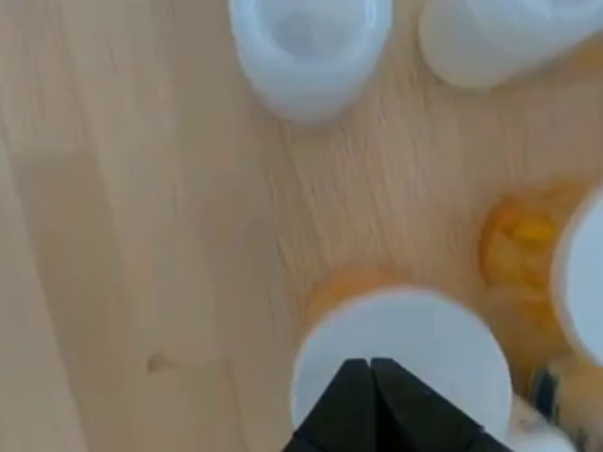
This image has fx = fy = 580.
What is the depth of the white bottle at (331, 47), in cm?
11.5
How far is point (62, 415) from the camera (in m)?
0.332
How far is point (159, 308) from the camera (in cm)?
32.3
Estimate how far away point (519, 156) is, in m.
0.170
